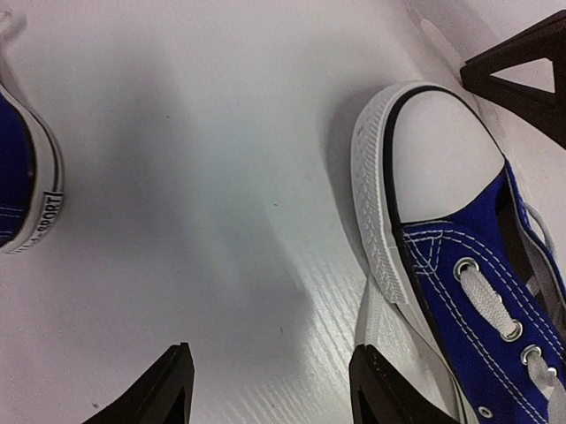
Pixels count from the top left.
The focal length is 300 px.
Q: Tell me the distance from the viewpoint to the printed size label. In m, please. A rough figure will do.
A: 0.11 metres.
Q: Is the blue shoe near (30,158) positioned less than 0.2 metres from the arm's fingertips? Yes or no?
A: Yes.
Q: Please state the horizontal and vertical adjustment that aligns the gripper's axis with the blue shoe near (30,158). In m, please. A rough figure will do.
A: Left by 0.10 metres and up by 0.06 metres.
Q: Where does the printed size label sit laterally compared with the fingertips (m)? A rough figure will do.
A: Left by 0.10 metres.
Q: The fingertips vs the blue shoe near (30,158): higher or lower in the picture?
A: Lower.
